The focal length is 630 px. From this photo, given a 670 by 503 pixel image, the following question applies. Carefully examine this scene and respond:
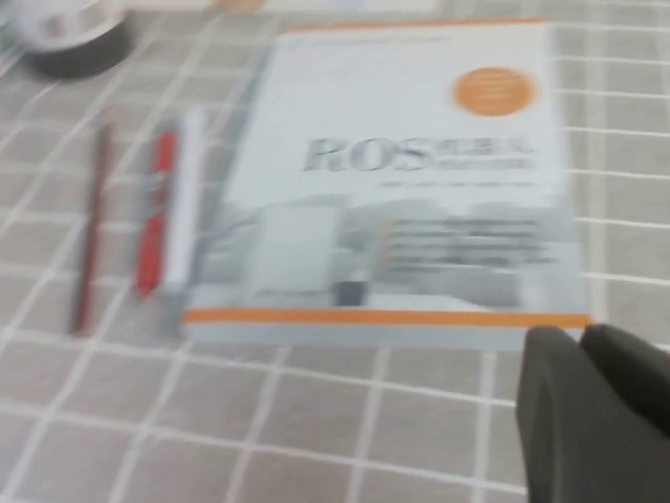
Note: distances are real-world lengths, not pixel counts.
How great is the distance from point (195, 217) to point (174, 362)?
94 mm

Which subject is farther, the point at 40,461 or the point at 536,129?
the point at 536,129

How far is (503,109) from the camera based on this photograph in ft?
1.25

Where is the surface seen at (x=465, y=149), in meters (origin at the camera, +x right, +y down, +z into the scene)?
(0.079, -0.062, 0.361)

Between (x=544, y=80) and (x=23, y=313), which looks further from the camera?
(x=544, y=80)

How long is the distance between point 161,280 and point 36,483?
0.11 meters

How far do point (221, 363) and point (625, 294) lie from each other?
0.644 ft

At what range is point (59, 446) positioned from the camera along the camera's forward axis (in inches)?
11.04

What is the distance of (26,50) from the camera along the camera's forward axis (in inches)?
18.83

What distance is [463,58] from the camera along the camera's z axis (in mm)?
421

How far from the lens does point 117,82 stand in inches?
18.81

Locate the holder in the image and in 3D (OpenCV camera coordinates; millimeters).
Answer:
[73,37], at (-183, -160, 462)

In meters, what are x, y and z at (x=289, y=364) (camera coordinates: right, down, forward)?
(-0.017, 0.050, 0.298)

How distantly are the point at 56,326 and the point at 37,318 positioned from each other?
0.044ft

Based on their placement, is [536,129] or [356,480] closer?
[356,480]

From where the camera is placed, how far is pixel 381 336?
29.4 centimetres

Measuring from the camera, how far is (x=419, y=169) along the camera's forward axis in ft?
1.16

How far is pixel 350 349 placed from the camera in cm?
30.0
